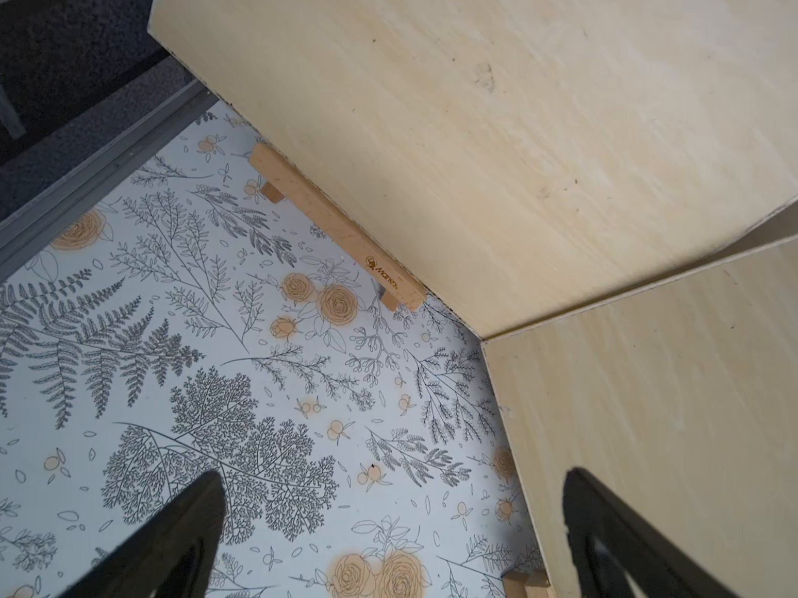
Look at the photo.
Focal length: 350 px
> What distance along the pointing axis separates the jaws from the wooden easel strip at (x=400, y=283)? (Unit: m) Roughly is fine. Use a full sentence.
Only counting the approach direction, the wooden easel strip at (x=400, y=283) is forward of the fingertip plane by 0.21 meters.
> Need the left-right offset of the wooden easel strip at (x=400, y=283) wrt the fingertips. (Unit: m) Roughly is fine. Use a full sentence.
The TCP must translate sideways to align with the wooden easel strip at (x=400, y=283), by 0.01 meters to the right.
> From the camera, how far is the plywood board at (x=702, y=388)? (Unit: m) Roughly is fine. Use a full sentence.
Along the camera's viewing axis, the plywood board at (x=702, y=388) is 0.23 meters out.
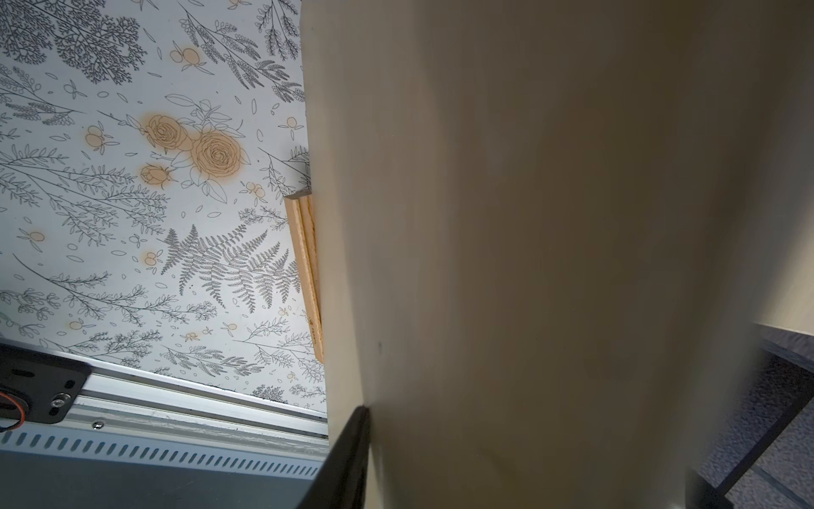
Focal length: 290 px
> What distance along the pointing axis separates the jaws from the wooden easel strip at (x=298, y=202)? (Unit: m) Roughly is fine. Use a full sentence.
Only counting the approach direction, the wooden easel strip at (x=298, y=202) is forward of the fingertip plane by 0.21 meters.
> Need the left-right offset of the wooden easel strip at (x=298, y=202) wrt the fingertips. (Unit: m) Roughly is fine. Use a full sentence.
The TCP must translate sideways to align with the wooden easel strip at (x=298, y=202), by 0.11 meters to the left.
